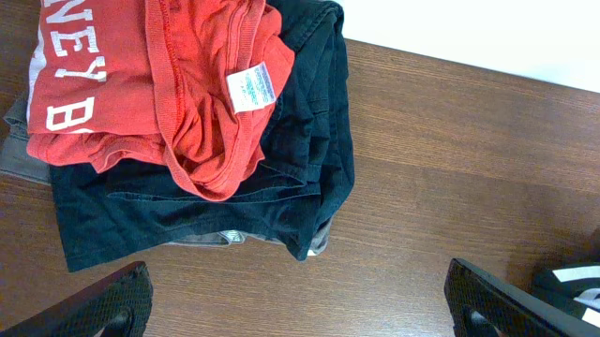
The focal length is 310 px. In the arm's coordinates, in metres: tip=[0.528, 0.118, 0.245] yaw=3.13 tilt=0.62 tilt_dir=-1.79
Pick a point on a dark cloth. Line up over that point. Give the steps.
Dark cloth: pixel (126, 212)
Going straight down, the gripper lands at: (269, 234)
Error right in the image ~ -0.130 m
Error up in the image ~ 0.019 m
Image right, in the arm's axes = (cos(yaw), sin(yaw)) = (cos(3.13), sin(3.13)) = (-1.000, 0.012)
Image up, in the arm's axes = (-sin(yaw), cos(yaw)) = (-0.012, -1.000)
Move = error right * image right + error up * image up = -0.130 * (-1.000, 0.012) + 0.019 * (-0.012, -1.000) = (0.130, -0.021) m
Goal = tip + move = (0.528, 0.118) + (0.130, -0.021) = (0.658, 0.097) m
Distance to move = sqrt(0.130**2 + (-0.021)**2) = 0.132 m
Lined up already (within 0.02 m)? 0.132 >= 0.02, so no
